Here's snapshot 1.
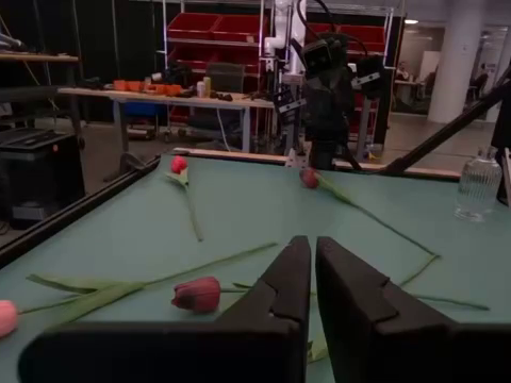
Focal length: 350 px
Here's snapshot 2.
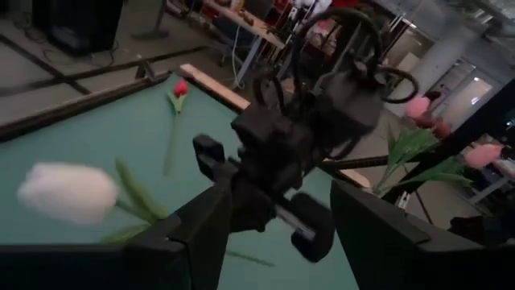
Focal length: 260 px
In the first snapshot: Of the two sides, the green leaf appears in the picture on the left.
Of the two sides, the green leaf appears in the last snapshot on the left.
